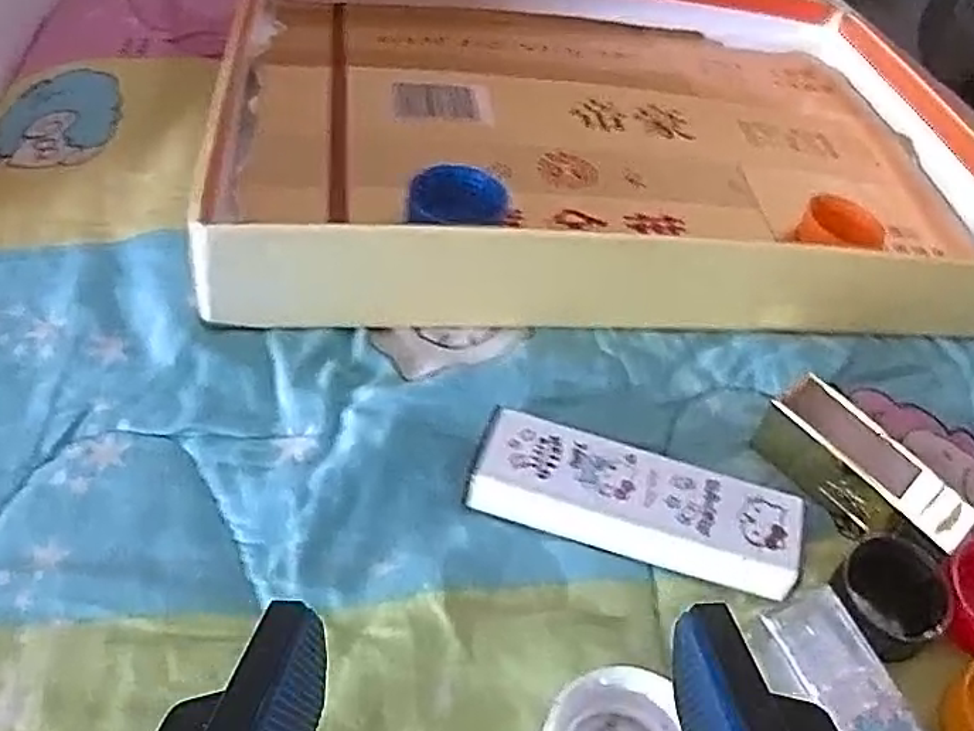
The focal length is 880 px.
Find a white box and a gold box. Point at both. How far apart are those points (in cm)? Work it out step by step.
White box: pixel (639, 503), depth ≈ 19.3 cm
Gold box: pixel (862, 468), depth ≈ 20.2 cm
Offset in the image plane ≈ 5.8 cm
Depth offset = 20.2 - 19.3 = 0.9 cm
Straight-line distance = √(offset in the image plane² + depth offset²) = √(5.8² + 0.9²) = 5.9 cm
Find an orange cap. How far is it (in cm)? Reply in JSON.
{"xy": [837, 220], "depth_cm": 29.2}
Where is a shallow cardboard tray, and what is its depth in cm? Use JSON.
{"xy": [636, 312], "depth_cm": 24.2}
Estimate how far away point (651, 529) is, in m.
0.189
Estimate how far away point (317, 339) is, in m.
0.226
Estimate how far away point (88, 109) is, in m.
0.293
